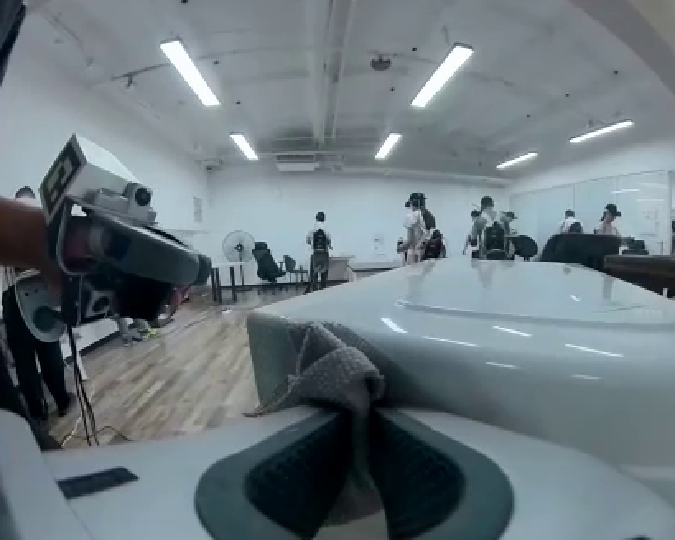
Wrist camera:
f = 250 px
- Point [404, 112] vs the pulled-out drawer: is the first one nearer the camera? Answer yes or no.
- I can't tell, because I don't see any pulled-out drawer.
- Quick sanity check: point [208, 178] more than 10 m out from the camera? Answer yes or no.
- No.
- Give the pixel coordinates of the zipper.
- I'd need a view that shows the zipper, and this one doesn't.
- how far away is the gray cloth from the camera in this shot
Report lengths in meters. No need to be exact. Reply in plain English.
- The gray cloth lies at roughly 0.1 m from the camera.
